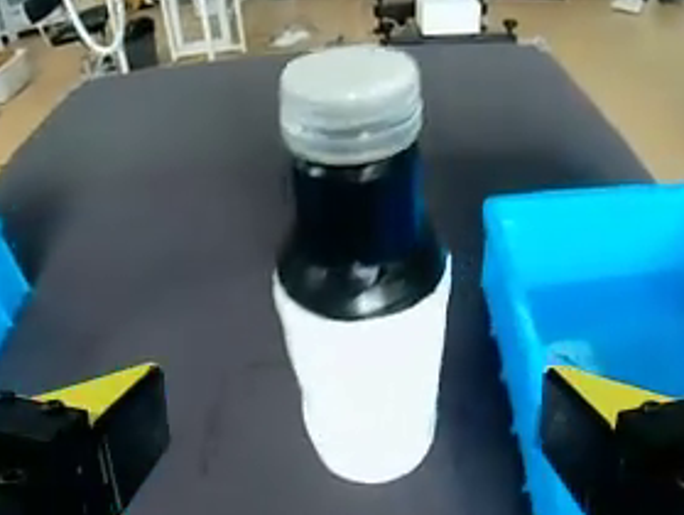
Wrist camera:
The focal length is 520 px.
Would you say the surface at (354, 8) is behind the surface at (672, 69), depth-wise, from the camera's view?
Yes.
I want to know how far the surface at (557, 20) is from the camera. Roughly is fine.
About 2888 mm from the camera.
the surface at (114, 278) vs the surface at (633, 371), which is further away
The more distant is the surface at (114, 278).
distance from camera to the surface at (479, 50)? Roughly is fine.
It's about 641 mm away.
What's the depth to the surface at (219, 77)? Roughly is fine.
About 628 mm from the camera.
